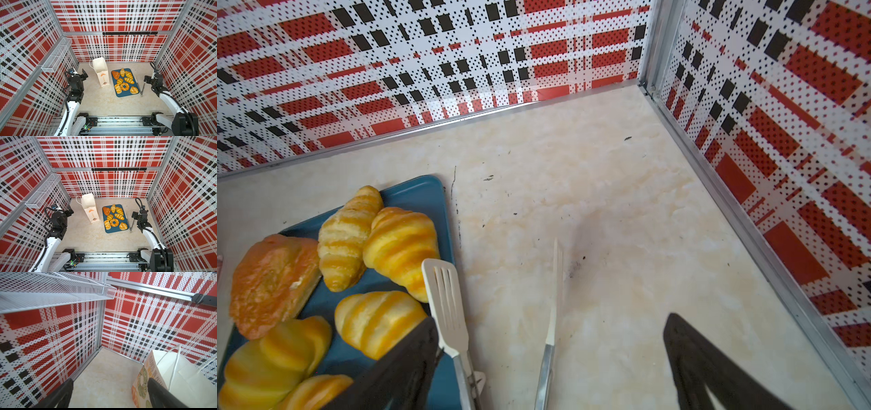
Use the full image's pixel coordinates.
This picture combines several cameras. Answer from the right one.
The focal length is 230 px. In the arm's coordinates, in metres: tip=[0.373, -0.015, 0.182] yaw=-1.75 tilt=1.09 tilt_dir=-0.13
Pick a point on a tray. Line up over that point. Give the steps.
Tray: pixel (414, 192)
Where the gripper would land: (564, 358)
Gap right in the image ≈ -0.225 m
Gap up in the image ≈ 0.208 m
Image right, in the arm's axes = (cos(yaw), sin(yaw)) = (cos(-1.75), sin(-1.75)) = (-0.178, -0.984)
Image up, in the arm's axes = (-sin(yaw), cos(yaw)) = (0.984, -0.178)
Move = gap right × image right + gap up × image up = -0.225 × (-0.178, -0.984) + 0.208 × (0.984, -0.178) = (0.245, 0.184) m
Target = tip + move = (0.373, -0.015) + (0.245, 0.184) = (0.618, 0.169) m
Length of the move = √(0.245² + 0.184²) = 0.306 m
Lined up already (within 0.02 m)? 0.306 ≥ 0.02, so no
